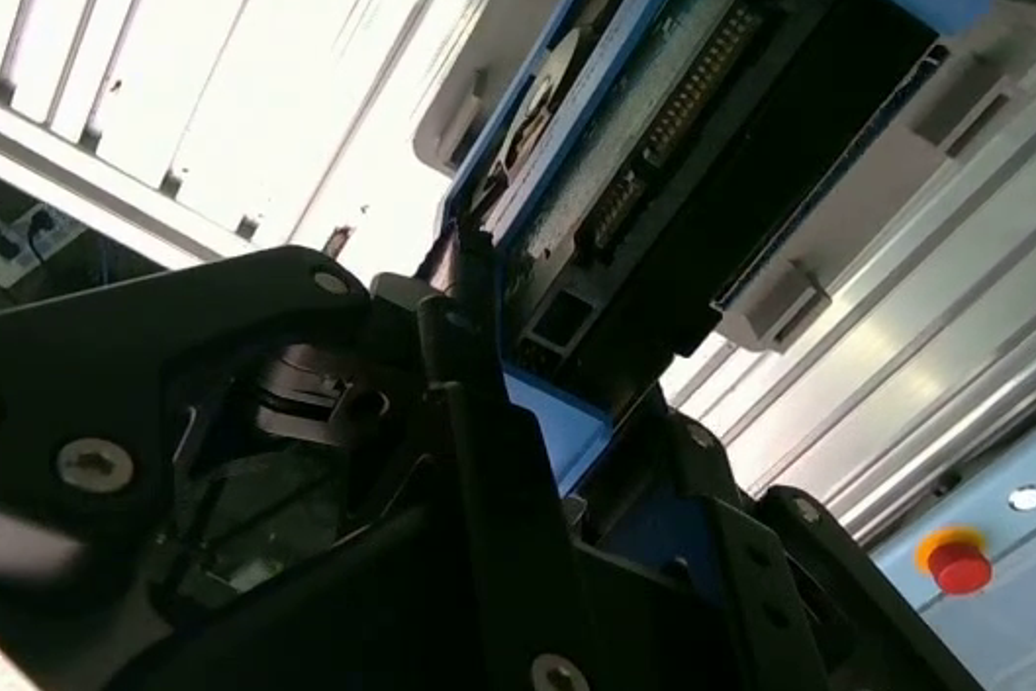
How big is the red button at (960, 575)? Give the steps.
True span ~ 2.8 cm
Opposite edges: (960, 543), (960, 594)
Span in the image = 594 - 543 = 51 px
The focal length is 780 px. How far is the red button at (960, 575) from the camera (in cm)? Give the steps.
Distance from the camera = focal length * true span / span in the image = 780 * 2.8 / 51 = 42.8 cm
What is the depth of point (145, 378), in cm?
7.9
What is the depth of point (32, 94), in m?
0.348
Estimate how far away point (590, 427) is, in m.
0.127
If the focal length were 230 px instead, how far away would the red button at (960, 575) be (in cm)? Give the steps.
Distance from the camera = focal length * true span / span in the image = 230 * 2.8 / 51 = 12.6 cm
